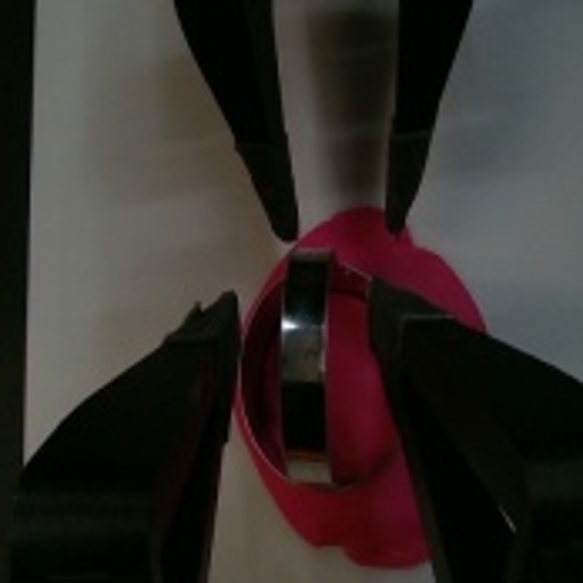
Q1. The surface at (x=561, y=132) — depth?
A: 352mm B: 197mm
A1. B

Q2. The surface at (x=41, y=330) is how far from the surface at (x=507, y=467)?
A: 123mm B: 206mm
A2. B

Q3. Work out how much farther the surface at (x=41, y=330) lies from the camera than the surface at (x=567, y=581) does.
A: 157mm B: 275mm C: 90mm D: 482mm
A3. A

Q4. Give the depth of the surface at (x=353, y=31) relative to the camera.
A: 429mm B: 223mm
A4. B

Q5. What distance separates the surface at (x=142, y=460) from the camera?
A: 137mm B: 42mm C: 24mm D: 76mm
A5. D

